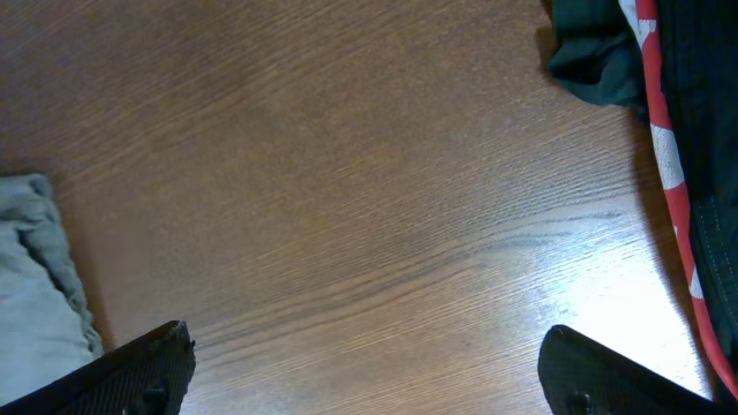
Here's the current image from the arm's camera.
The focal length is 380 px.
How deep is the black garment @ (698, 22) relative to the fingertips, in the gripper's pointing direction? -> 0.144 meters
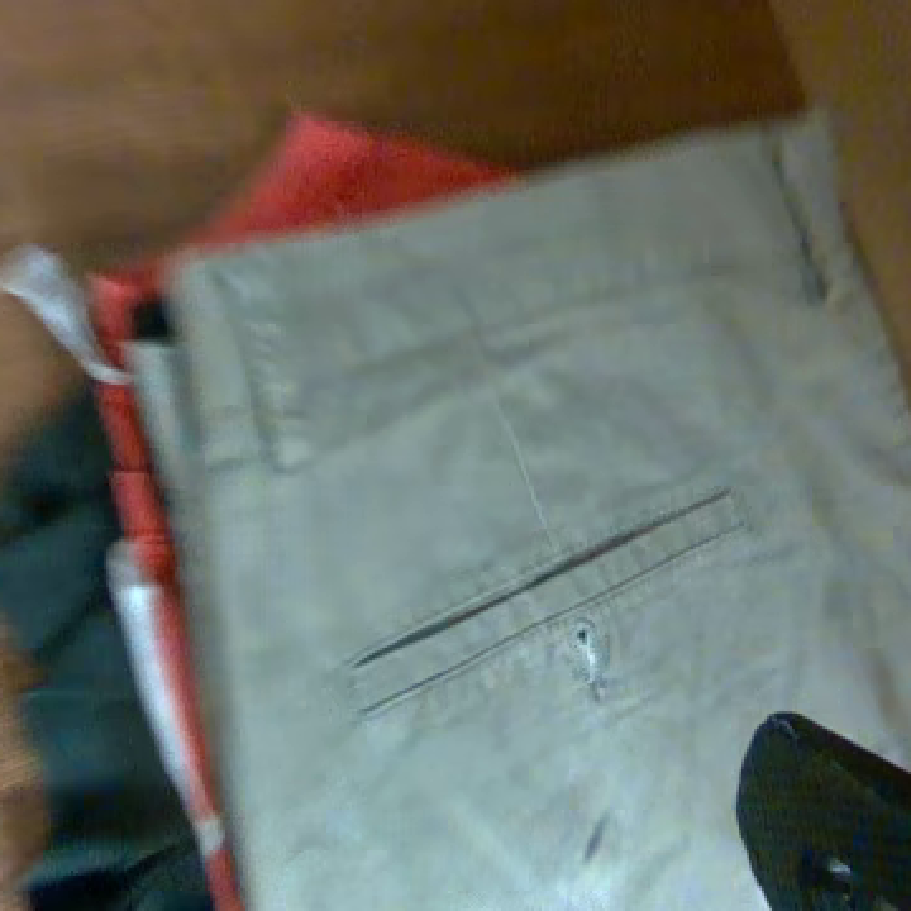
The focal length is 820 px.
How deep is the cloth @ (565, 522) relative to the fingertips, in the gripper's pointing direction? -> 0.133 meters
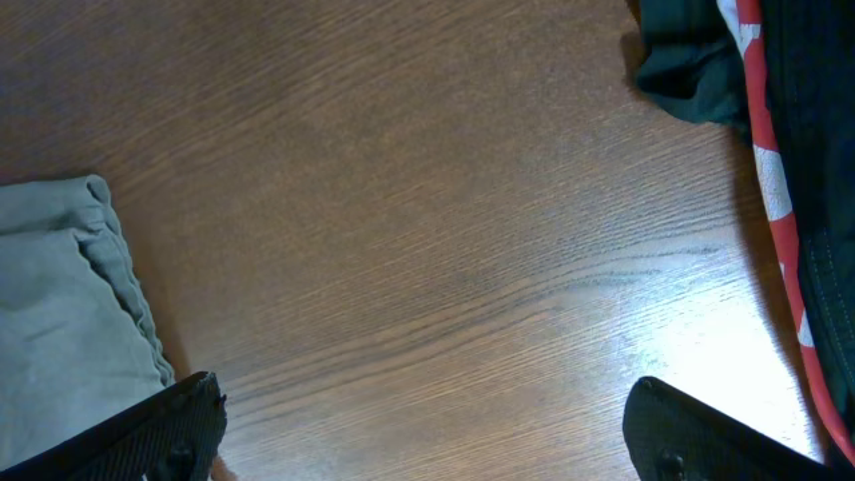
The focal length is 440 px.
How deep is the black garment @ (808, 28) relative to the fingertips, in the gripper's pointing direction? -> 0.144 meters
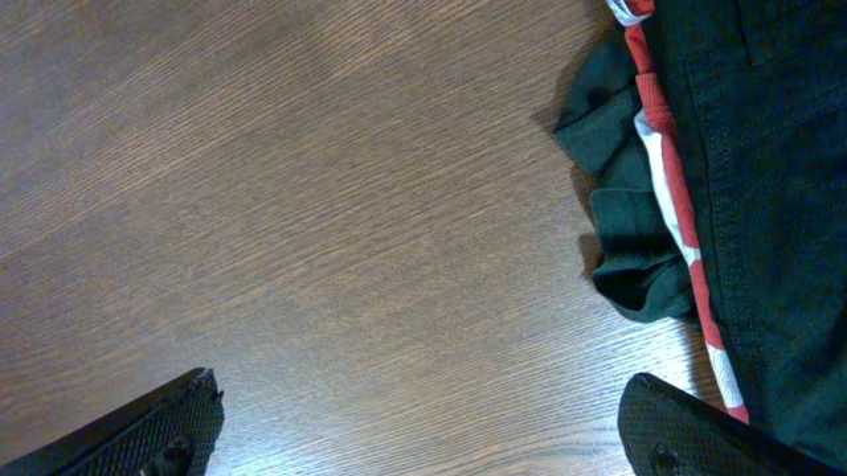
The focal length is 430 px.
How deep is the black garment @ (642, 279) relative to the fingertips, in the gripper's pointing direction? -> 0.136 meters
